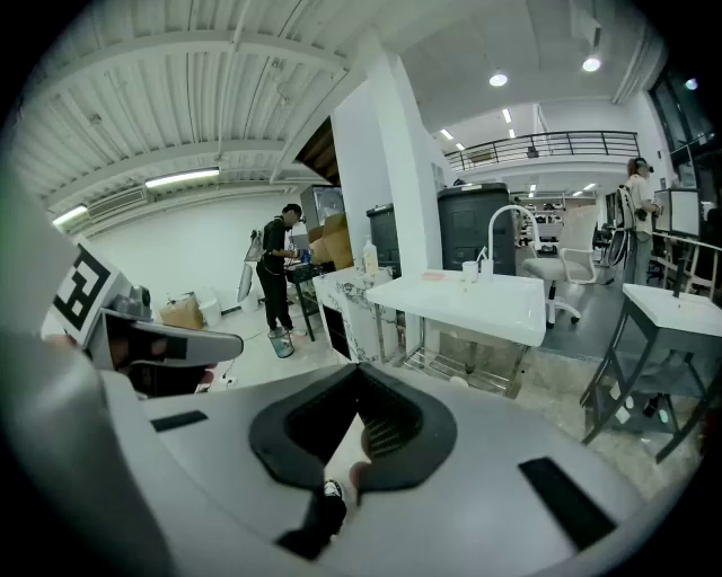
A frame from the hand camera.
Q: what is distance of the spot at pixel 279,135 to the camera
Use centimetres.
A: approximately 201.4cm
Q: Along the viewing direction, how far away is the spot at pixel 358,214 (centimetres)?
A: approximately 184.4cm
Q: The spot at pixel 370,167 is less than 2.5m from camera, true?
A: yes
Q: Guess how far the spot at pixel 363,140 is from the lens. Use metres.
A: approximately 1.756m
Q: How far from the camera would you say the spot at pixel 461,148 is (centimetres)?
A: approximately 429.9cm
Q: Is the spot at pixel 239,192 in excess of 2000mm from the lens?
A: yes
